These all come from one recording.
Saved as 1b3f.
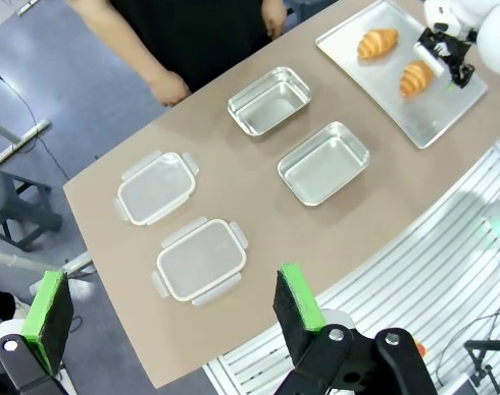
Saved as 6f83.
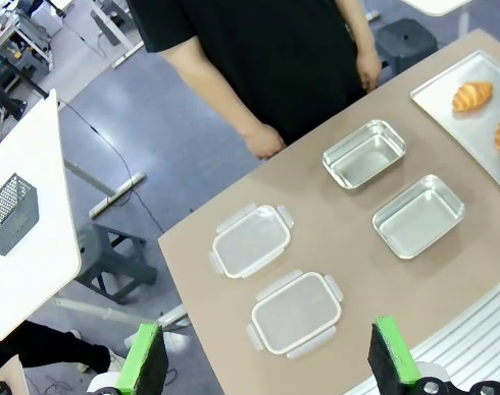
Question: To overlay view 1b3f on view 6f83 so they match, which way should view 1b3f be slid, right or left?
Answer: right

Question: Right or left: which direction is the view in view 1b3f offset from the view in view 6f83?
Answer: right

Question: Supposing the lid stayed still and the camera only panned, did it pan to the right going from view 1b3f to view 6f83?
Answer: no

